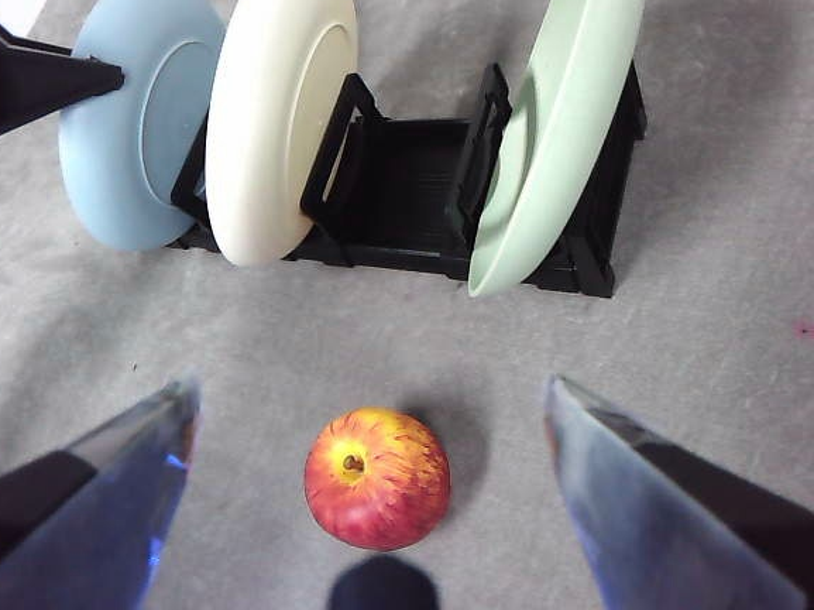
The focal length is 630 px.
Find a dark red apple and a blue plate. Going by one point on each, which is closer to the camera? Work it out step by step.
Dark red apple: at (377, 480), depth ≈ 31.2 cm
Blue plate: at (144, 116), depth ≈ 42.0 cm
Depths: 31.2 < 42.0
Answer: dark red apple
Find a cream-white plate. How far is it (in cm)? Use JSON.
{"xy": [281, 89], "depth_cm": 32.3}
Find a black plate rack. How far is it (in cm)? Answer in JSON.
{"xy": [404, 187], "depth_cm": 45.9}
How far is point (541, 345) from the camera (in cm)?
36.8
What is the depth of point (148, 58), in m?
0.41
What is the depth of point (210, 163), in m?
0.32
